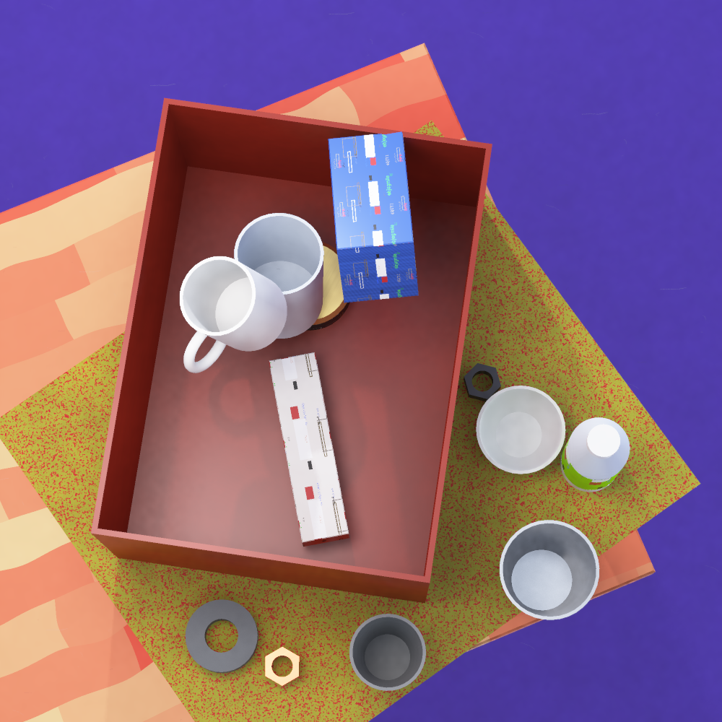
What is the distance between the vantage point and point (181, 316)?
7.703 feet

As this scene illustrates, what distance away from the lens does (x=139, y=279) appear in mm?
2136

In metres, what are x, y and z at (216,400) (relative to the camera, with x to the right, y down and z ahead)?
(-0.141, 0.038, 2.333)

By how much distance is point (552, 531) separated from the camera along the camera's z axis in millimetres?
2232

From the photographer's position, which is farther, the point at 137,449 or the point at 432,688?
the point at 432,688

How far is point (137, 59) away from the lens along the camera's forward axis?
131.21 inches

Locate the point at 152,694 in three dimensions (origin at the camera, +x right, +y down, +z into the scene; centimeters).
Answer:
(-19.9, 32.0, 228.5)

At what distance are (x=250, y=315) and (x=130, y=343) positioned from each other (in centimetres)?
11.8

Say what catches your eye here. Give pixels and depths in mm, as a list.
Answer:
- nut [273,657]: 2273 mm

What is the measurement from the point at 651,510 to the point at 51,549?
0.58 m

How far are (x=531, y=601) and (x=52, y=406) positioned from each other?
50.3 cm

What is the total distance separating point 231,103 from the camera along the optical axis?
10.893 feet

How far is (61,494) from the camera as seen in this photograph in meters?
2.32

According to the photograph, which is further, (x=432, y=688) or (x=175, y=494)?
(x=432, y=688)

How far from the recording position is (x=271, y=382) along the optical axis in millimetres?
2335

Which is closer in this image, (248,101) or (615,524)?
(615,524)

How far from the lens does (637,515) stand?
7.586ft

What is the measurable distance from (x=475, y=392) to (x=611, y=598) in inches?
37.31
